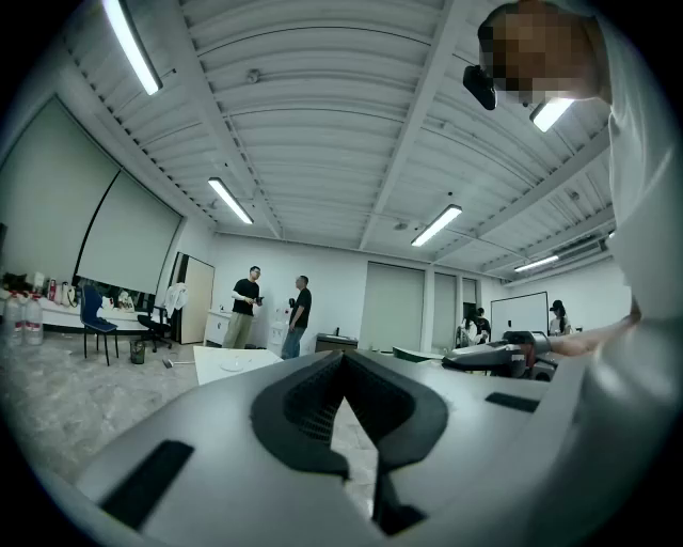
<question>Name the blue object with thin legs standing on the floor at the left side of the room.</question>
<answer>a chair</answer>
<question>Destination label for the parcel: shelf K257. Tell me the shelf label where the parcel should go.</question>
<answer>K257</answer>
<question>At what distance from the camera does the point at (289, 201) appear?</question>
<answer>Somewhere near 8.8 feet.</answer>
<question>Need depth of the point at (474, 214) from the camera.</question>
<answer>It's 7.2 feet away.</answer>
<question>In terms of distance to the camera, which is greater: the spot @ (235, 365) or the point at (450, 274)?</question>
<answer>Probably the point at (450, 274).</answer>
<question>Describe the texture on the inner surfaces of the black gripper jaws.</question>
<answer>The inner surfaces have a fine, ridged, grid-like texture.</answer>
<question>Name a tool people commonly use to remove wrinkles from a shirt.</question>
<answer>an iron</answer>
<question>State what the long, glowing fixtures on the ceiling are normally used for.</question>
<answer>lighting the room</answer>
